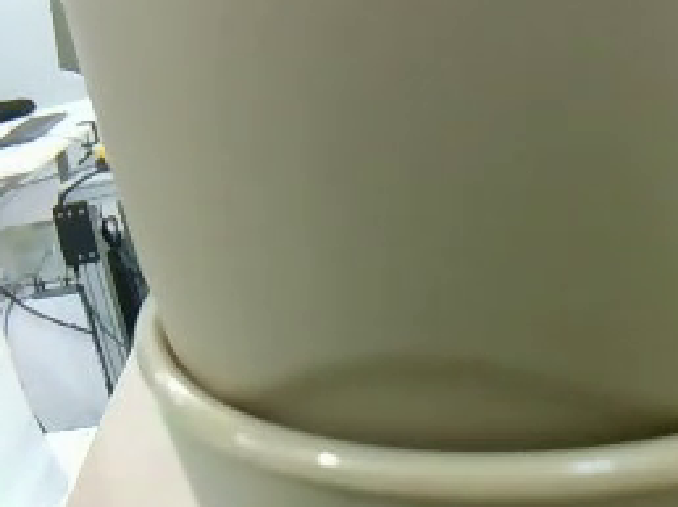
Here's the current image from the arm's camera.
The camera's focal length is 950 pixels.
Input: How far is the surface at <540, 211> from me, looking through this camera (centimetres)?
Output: 5.7cm
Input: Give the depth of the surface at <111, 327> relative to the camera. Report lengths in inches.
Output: 98.6in
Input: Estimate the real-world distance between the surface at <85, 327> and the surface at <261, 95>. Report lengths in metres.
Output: 2.615m
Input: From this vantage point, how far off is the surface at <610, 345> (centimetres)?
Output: 5.9cm
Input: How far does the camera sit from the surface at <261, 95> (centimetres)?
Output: 6.0cm
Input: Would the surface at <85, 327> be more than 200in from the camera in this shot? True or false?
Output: False
